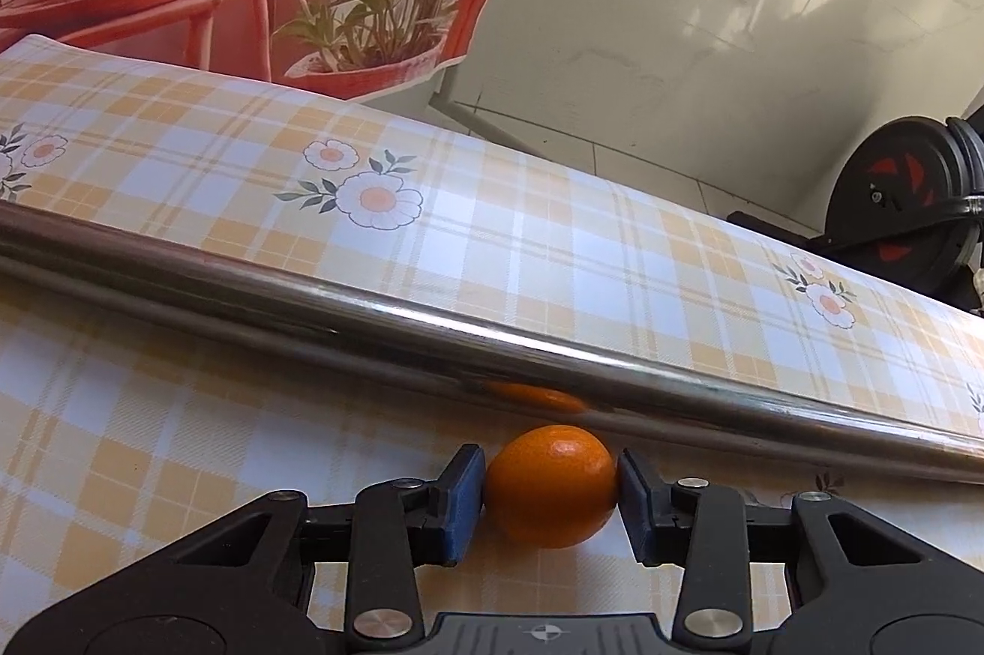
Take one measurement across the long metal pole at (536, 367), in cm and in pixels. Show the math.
True size: about 2.4 cm
Endpoints: (526, 410), (544, 335)
Size in the image = sqrt((544 - 526)^2 + (410 - 335)^2) = 77 px
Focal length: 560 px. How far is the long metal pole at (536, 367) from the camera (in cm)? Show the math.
Distance = focal length * true size / size in the image = 560 * 2.4 / 77 = 17.5 cm
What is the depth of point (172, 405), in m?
0.14
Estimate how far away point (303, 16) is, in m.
0.59
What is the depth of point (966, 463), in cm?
23.4
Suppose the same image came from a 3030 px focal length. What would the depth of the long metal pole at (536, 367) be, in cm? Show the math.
Distance = focal length * true size / size in the image = 3030 * 2.4 / 77 = 94.4 cm
